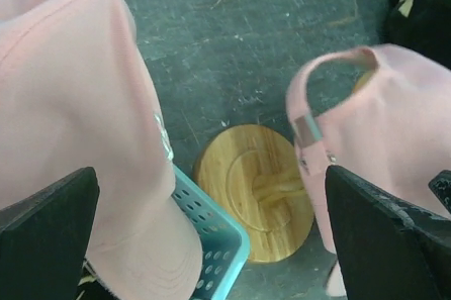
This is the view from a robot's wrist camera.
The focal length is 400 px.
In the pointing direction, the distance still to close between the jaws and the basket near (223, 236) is 6.7 cm.
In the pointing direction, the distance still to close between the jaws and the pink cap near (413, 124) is 7.8 cm.
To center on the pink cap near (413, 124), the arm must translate right.
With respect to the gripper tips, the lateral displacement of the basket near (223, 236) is 1.0 cm right.
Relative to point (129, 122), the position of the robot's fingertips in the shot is lower.
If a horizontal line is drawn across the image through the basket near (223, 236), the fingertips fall above it.
